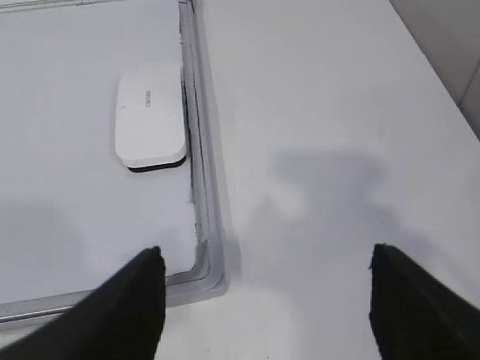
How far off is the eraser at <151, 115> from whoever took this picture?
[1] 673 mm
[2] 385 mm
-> [2]
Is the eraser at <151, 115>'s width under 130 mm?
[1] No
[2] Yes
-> [2]
